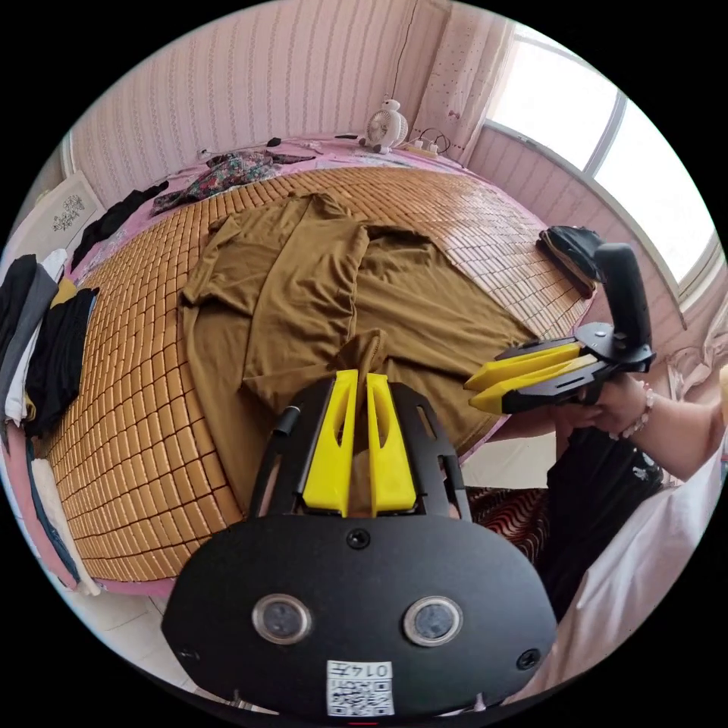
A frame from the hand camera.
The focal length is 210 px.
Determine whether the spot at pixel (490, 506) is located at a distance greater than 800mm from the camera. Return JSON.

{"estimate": false}

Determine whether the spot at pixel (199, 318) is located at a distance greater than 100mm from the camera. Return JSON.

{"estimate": true}

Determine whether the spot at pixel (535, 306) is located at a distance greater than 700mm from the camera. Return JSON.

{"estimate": false}

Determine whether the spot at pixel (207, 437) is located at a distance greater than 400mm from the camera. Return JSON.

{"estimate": false}

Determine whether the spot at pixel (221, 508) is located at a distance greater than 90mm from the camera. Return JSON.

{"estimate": true}

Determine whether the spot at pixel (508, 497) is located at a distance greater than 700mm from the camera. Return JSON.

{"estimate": false}

